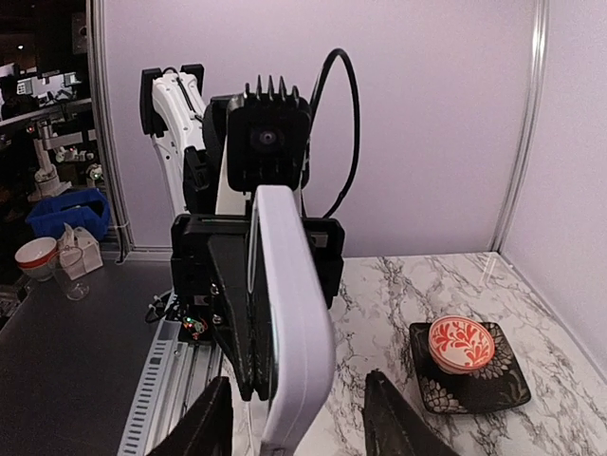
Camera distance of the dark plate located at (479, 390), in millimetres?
414 millimeters.

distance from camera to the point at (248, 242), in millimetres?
163 millimeters.

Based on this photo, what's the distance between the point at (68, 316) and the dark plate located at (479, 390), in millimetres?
769 millimeters.

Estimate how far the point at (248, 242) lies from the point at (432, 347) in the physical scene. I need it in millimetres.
403 millimeters.

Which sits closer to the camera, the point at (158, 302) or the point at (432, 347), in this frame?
The point at (432, 347).

